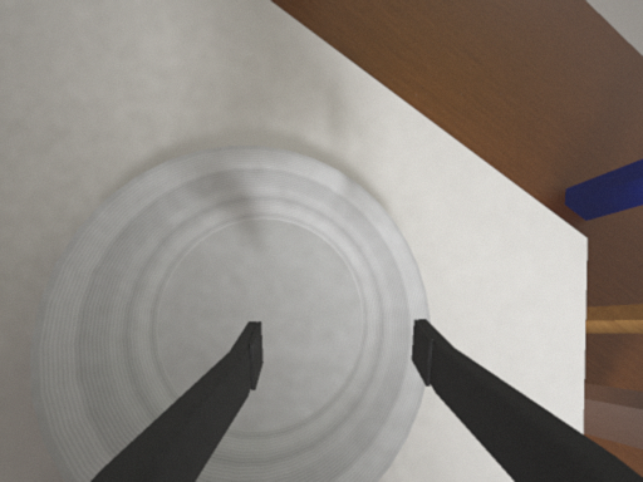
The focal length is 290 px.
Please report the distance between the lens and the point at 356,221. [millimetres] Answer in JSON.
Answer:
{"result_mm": 221}
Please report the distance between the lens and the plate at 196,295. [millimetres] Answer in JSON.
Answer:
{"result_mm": 175}
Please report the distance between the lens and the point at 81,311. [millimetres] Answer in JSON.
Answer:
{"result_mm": 144}
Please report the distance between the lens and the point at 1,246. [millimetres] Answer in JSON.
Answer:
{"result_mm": 151}
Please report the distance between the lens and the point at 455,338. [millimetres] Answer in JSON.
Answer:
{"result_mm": 240}
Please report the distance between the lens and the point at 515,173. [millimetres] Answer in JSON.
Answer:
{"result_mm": 1765}
